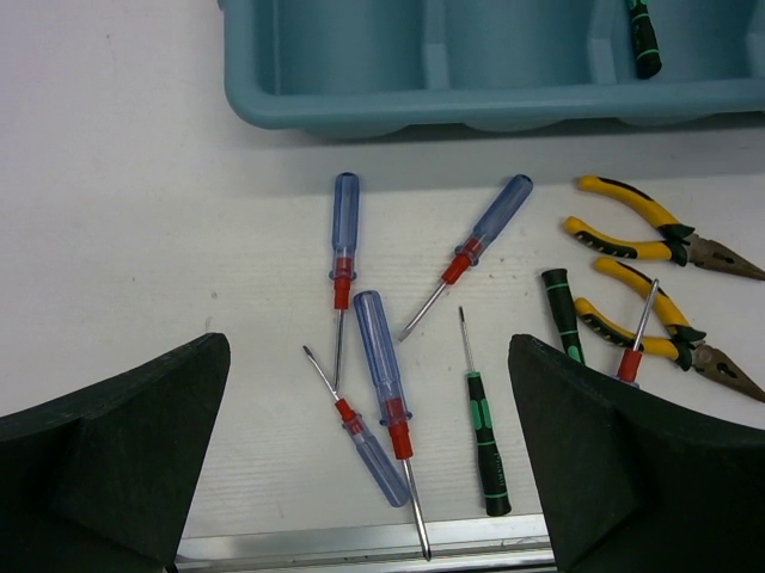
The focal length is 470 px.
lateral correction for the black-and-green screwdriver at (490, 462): Right
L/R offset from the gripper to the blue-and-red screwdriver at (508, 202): Right by 0.10 metres
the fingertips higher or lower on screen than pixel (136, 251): Lower
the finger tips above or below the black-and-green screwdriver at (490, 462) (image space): Above
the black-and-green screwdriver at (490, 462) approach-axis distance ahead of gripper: 0.03 metres
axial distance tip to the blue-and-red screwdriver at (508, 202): 0.19 metres
